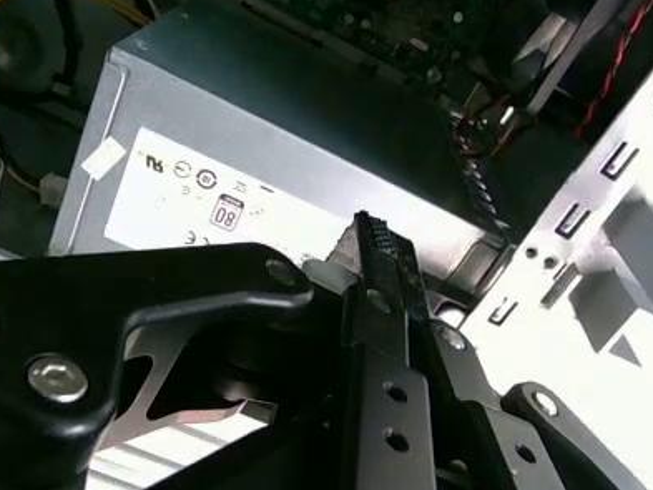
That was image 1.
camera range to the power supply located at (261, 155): 8.3 inches.
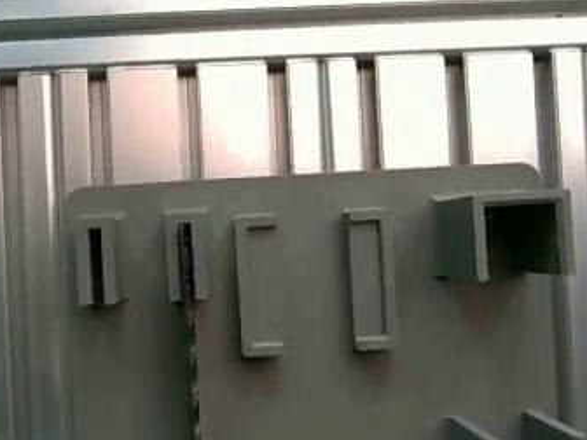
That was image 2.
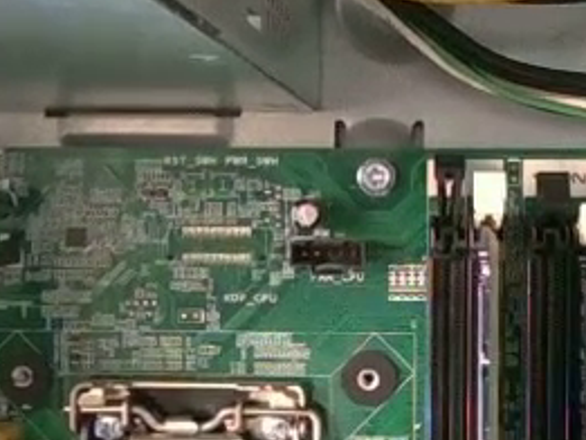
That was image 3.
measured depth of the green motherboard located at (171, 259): 7.8 inches.
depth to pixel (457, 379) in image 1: 4.3 inches.
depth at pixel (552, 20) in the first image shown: 9.7 inches.
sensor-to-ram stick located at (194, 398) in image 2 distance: 11.4 inches.
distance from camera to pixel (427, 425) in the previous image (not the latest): 12.2 inches.
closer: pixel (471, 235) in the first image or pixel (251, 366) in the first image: Pixel (251, 366) in the first image.
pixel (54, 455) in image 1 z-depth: 2.7 inches.
